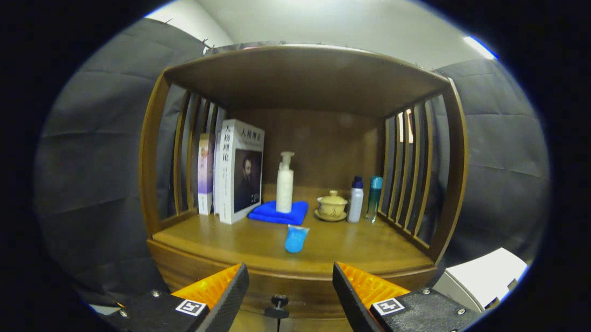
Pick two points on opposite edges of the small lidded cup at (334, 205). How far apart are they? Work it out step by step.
Real span ≈ 6.8 cm
Endpoints: (318, 204), (345, 207)
Apparent span = √((345 - 318)² + (207 - 204)²) = 27 px
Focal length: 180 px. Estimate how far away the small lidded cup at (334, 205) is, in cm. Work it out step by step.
Depth = focal length · real span / apparent span = 180 · 6.8 / 27 = 45.3 cm
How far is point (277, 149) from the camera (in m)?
0.535
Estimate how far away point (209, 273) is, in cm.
23.3
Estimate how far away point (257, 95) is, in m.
0.394
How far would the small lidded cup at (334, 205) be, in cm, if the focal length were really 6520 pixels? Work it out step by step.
Depth = focal length · real span / apparent span = 6520 · 6.8 / 27 = 1642.1 cm
